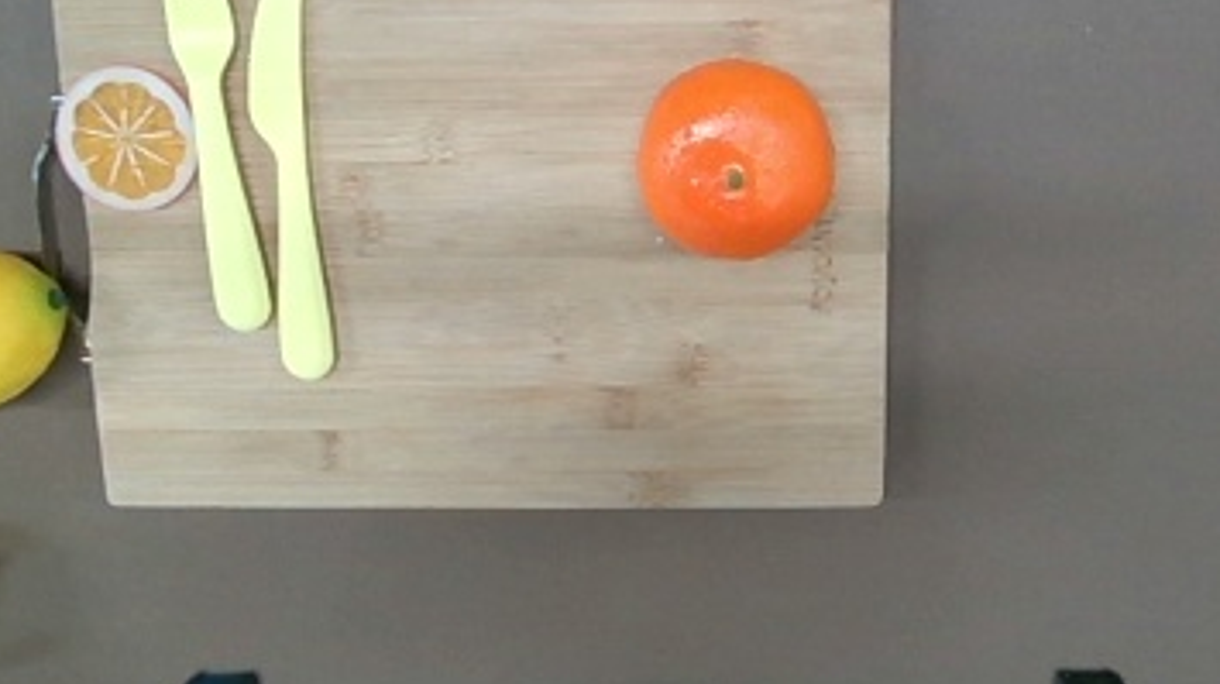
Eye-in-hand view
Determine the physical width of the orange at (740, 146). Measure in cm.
~7.1 cm.

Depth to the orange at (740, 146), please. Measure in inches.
~18.7 in.

